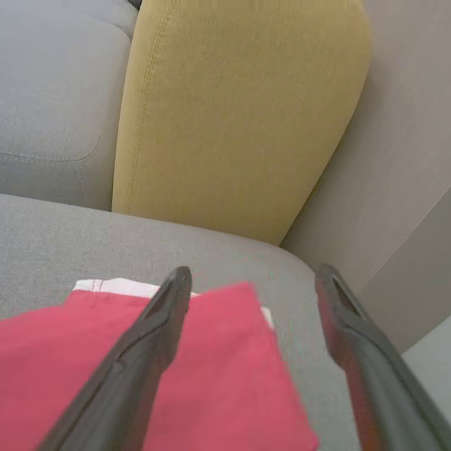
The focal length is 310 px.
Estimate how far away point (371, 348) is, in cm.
7.3
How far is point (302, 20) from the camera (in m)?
0.346
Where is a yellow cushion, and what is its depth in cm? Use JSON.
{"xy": [246, 72], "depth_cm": 35.9}
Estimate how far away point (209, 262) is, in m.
0.364
